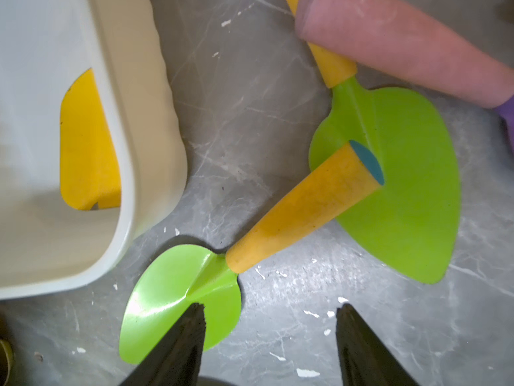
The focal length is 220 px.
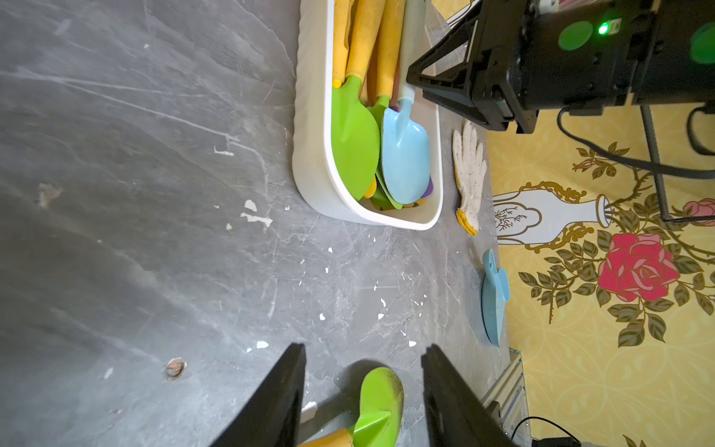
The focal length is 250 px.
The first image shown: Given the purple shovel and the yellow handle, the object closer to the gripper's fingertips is the yellow handle.
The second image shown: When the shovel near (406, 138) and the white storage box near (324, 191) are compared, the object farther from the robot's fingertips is the shovel.
